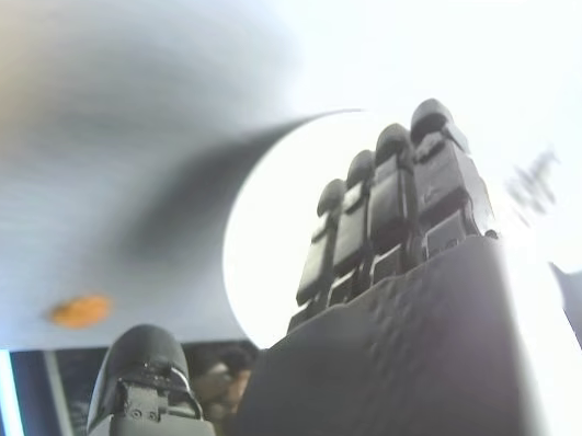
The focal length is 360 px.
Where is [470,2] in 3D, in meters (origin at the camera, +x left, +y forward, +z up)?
(-0.096, 0.191, 0.115)

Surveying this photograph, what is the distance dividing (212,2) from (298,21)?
0.126 ft

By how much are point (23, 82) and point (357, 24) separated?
0.14 metres

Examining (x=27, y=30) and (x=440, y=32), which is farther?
(x=440, y=32)

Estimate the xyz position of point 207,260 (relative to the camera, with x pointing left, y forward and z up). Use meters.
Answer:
(0.075, 0.336, -0.039)

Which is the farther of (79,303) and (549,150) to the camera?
(549,150)

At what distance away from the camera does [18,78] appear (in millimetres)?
136

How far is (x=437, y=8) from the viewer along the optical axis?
7.29 inches

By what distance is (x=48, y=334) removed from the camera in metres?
0.33

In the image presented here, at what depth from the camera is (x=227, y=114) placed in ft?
0.62

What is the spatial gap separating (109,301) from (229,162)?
0.19 m

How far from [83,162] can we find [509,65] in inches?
11.16

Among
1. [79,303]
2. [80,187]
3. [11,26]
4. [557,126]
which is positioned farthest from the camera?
[557,126]

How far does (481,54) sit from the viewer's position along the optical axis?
23.6cm

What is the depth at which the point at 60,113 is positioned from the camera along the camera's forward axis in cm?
15.4

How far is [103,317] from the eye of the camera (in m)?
0.34

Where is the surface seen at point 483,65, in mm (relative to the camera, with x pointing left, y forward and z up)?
(-135, 248, 108)

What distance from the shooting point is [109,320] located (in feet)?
1.18

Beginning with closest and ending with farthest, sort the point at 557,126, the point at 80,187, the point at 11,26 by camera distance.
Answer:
the point at 11,26, the point at 80,187, the point at 557,126

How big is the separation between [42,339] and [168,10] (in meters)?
0.31

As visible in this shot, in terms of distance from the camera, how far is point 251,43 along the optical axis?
0.527 ft

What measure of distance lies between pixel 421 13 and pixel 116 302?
0.32 metres

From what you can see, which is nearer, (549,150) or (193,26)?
(193,26)
